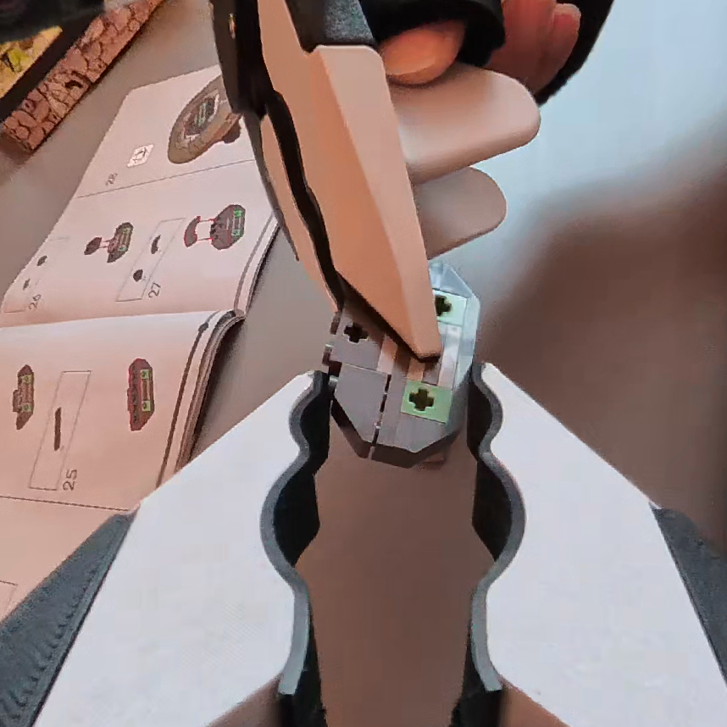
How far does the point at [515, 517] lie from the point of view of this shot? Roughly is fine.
It's about 0.09 metres away.
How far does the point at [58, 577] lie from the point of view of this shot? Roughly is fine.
It's about 0.08 metres away.
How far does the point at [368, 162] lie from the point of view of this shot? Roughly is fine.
It's about 0.14 metres away.
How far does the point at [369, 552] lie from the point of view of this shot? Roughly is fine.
It's about 0.21 metres away.
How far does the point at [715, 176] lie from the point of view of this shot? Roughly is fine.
It's about 0.23 metres away.
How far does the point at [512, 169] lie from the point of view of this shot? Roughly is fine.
It's about 0.28 metres away.
